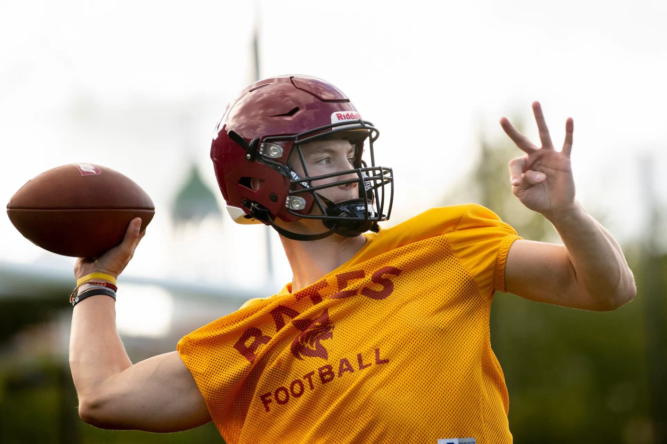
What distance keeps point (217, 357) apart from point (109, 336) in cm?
57

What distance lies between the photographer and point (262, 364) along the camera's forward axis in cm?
450

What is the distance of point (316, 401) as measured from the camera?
4266 millimetres

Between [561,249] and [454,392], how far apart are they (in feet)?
1.83

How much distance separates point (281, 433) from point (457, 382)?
2.12 ft

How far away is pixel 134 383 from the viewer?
4.61 metres

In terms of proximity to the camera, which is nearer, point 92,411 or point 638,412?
point 92,411

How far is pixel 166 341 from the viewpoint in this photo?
24125mm

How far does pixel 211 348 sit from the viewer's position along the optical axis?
15.3 feet

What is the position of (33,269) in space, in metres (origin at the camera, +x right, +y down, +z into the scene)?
(-4.05, 0.65, 17.80)

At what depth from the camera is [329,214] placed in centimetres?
470

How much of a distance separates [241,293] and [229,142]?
2074 centimetres

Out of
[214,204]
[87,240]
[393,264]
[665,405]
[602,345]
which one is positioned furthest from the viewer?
[214,204]

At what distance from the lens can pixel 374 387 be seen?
4094mm

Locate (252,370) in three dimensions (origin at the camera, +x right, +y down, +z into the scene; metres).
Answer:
(-0.28, 0.51, 4.49)

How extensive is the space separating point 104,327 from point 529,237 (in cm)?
4136

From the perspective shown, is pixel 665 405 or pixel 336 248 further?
pixel 665 405

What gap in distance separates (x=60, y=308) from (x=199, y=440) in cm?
539

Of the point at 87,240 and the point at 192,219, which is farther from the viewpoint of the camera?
the point at 192,219

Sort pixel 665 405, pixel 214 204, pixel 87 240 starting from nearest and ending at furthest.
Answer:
pixel 87 240, pixel 665 405, pixel 214 204

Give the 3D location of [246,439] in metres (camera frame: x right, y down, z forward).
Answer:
(-0.30, 0.75, 4.54)

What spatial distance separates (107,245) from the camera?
17.6 ft

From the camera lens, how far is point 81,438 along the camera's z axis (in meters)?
21.6
